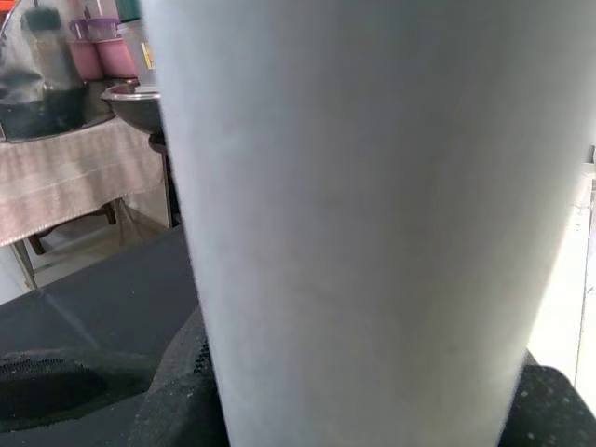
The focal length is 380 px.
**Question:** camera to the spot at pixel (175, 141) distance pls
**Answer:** 2.0 in

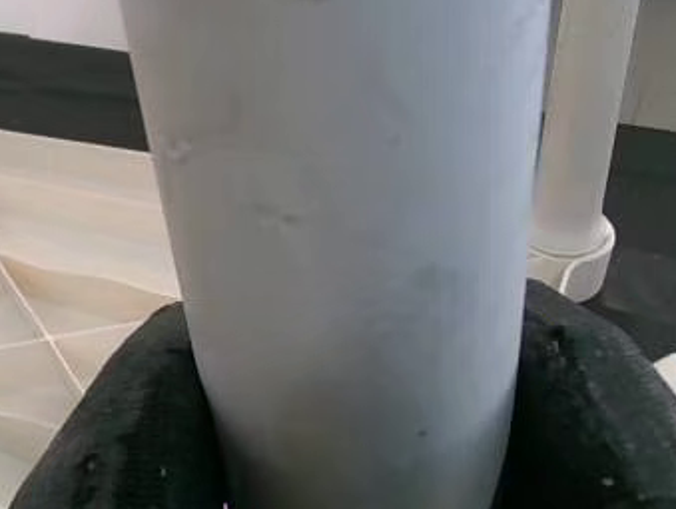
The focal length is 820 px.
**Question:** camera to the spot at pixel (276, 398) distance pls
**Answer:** 2.6 in

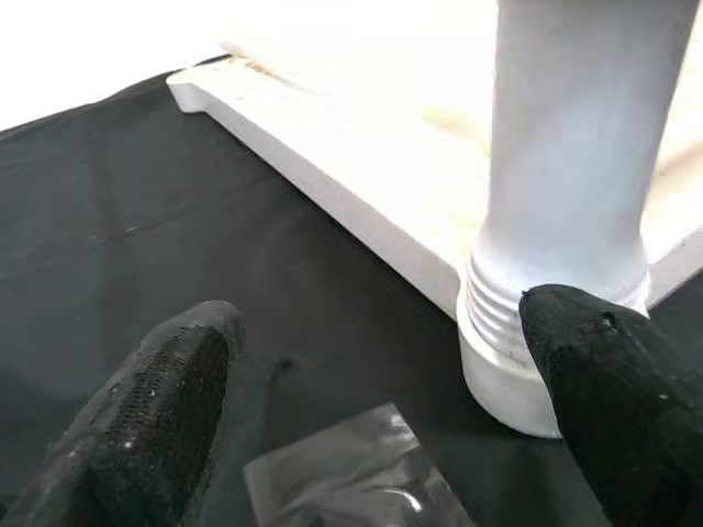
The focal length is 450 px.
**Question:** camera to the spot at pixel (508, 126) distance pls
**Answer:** 3.6 in

